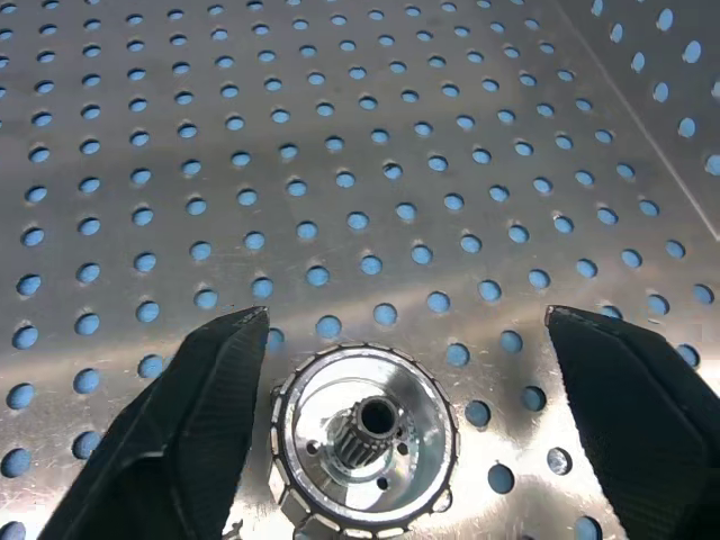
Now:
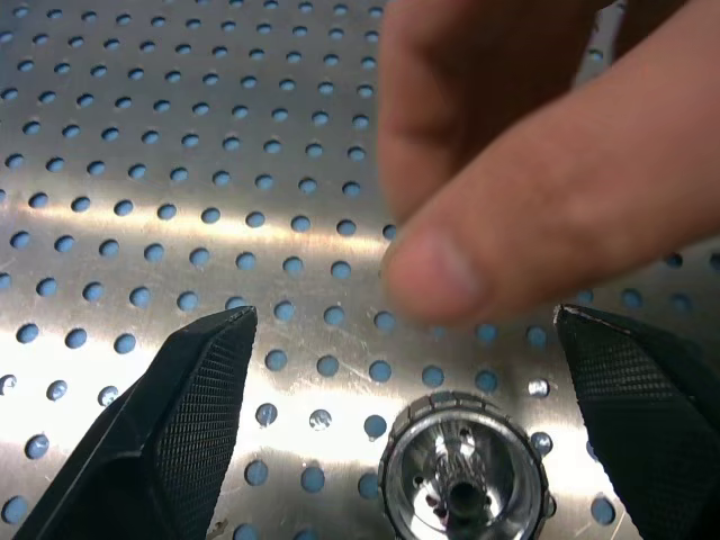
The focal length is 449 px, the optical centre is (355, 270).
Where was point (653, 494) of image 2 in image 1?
on the gripper
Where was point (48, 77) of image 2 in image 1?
out of view
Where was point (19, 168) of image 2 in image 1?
out of view
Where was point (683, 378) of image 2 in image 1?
on the gripper
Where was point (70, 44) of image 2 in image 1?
out of view
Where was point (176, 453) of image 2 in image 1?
on the gripper
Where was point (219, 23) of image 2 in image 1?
out of view
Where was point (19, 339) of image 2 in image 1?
out of view
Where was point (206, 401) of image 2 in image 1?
on the gripper
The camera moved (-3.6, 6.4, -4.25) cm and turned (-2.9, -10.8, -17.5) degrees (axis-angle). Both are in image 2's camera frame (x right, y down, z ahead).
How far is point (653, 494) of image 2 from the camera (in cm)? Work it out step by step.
Match in image 1: it moves with the camera, so can't triangulate
Depth by eye ≈ 6.9 cm
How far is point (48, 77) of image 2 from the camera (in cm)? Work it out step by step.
Match in image 1: out of view, so can't triangulate
Depth by eye ≈ 19.2 cm
